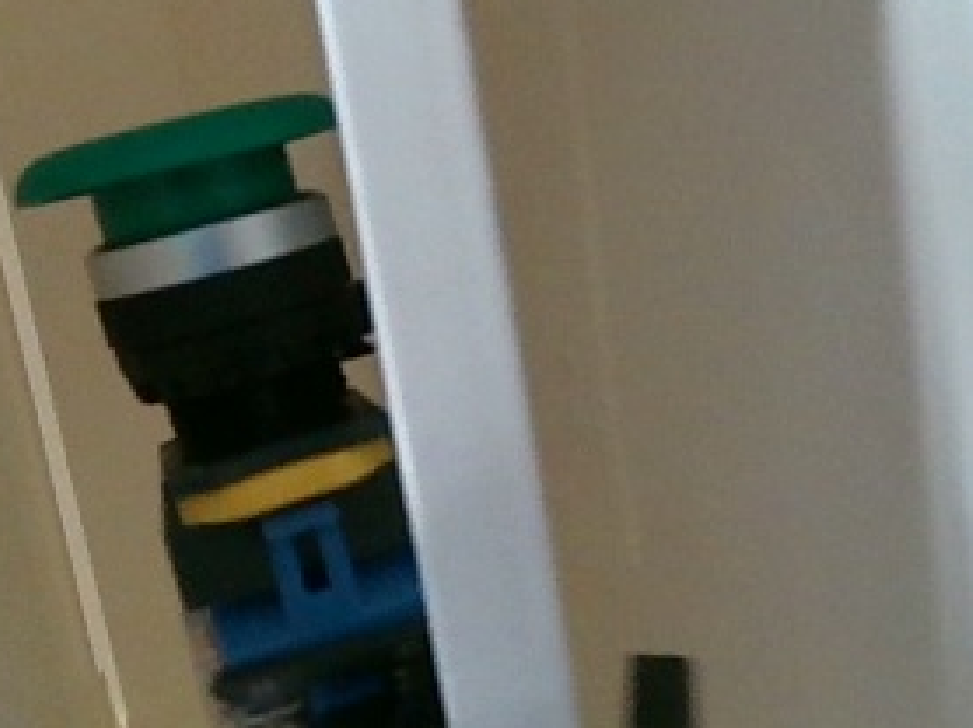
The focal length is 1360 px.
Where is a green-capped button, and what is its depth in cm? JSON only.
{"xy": [194, 169], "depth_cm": 13.9}
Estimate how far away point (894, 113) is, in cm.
16.3
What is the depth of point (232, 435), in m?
0.14
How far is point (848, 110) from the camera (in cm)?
17.4
